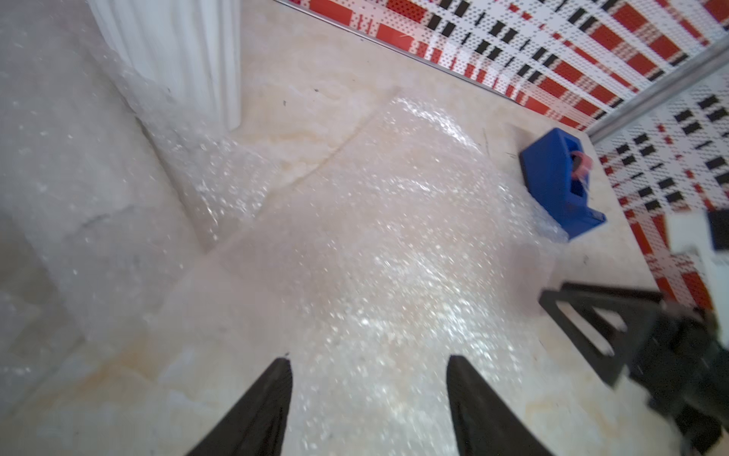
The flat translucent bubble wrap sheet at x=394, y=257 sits 26.7 centimeters from the camera.
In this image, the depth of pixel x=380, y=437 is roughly 20.3 centimeters.
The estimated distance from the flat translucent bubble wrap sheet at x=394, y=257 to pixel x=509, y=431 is 20.6 centimeters.
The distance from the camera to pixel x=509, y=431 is 6.1 centimeters.
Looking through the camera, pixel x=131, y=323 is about 16.8 centimeters away.
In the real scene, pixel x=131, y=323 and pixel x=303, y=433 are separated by 13.6 centimeters, point to point.
